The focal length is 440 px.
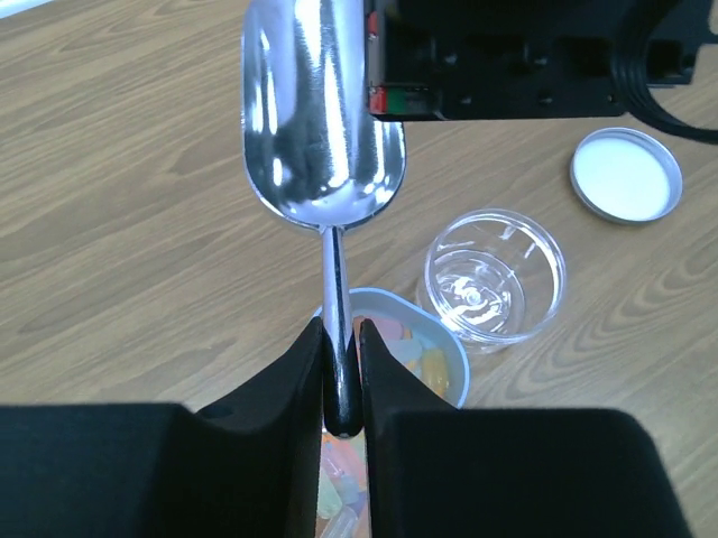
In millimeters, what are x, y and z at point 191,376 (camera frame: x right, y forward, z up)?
(-116, 297, -69)

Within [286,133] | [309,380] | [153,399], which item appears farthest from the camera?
[153,399]

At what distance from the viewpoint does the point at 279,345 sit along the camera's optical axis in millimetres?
305

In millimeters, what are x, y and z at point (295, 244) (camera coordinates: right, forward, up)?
(-50, 331, 22)

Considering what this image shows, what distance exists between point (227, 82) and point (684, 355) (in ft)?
1.384

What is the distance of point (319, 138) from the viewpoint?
16.2cm

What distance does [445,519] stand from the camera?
35 millimetres

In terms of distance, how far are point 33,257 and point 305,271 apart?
0.205 metres

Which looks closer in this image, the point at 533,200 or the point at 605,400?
the point at 605,400

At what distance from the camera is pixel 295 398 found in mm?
88

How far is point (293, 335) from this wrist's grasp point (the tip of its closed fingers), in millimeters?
166

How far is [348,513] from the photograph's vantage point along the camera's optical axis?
0.258 meters

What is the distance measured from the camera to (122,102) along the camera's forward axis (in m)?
0.376

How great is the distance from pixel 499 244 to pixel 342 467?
195 millimetres

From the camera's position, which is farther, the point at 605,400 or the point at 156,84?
the point at 156,84

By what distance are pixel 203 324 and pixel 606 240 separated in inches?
12.12

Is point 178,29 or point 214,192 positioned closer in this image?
point 214,192

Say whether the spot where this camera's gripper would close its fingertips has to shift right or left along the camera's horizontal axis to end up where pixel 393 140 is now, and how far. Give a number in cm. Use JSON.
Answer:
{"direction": "right", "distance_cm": 1.9}

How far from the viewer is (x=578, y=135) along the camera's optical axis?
0.371m

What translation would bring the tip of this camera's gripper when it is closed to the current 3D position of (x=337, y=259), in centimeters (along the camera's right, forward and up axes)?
(-0.2, 0.0, 2.4)

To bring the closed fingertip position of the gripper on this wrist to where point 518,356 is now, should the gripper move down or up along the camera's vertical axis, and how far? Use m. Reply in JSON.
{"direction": "down", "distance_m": 0.039}

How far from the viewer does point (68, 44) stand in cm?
39.8

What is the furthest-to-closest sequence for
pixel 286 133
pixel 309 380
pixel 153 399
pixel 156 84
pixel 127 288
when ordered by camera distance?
pixel 156 84, pixel 127 288, pixel 153 399, pixel 286 133, pixel 309 380

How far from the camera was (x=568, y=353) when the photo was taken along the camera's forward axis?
0.306 m

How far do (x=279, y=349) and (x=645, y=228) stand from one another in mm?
295

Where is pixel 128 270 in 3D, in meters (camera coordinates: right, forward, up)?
(-0.172, 0.322, 0.003)

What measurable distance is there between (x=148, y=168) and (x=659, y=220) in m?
0.410
